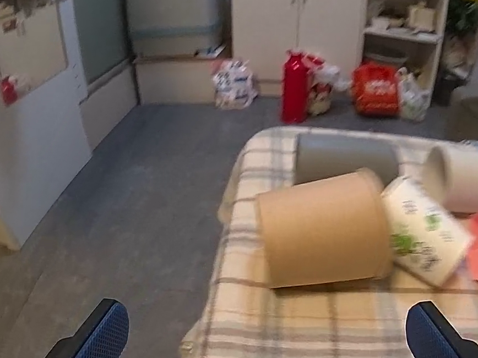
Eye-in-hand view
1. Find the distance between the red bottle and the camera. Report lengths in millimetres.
1511
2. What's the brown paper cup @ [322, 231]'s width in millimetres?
86
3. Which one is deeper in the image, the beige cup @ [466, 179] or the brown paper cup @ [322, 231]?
beige cup
